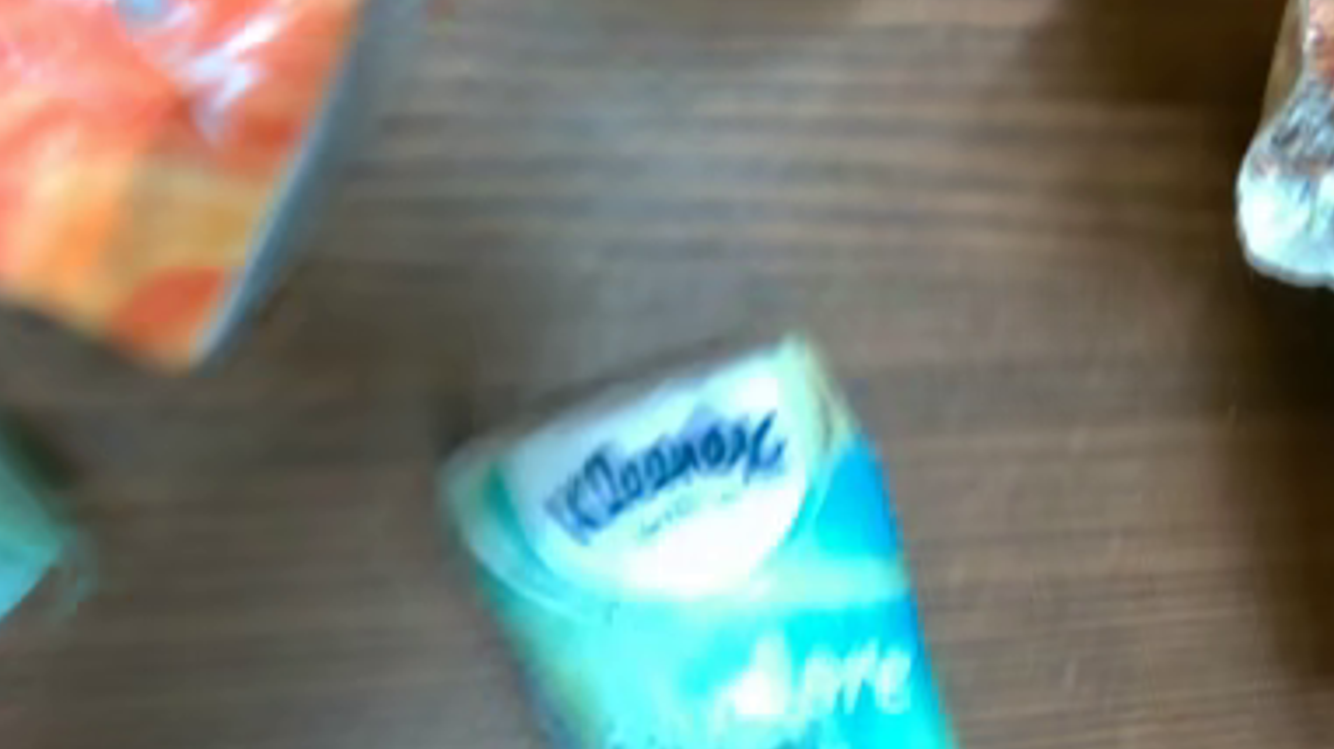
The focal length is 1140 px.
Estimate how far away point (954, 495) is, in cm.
17.8
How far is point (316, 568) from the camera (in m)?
0.160
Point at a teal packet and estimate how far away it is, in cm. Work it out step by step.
Position in the image: (674, 519)
Endpoints: (546, 720), (909, 582)
Apparent size = sqrt((909 - 546)^2 + (720 - 582)^2) = 388 px
Physical size: about 4.9 cm
Depth = focal length * physical size / apparent size = 1140 * 4.9 / 388 = 14.4 cm
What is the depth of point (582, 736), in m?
0.142
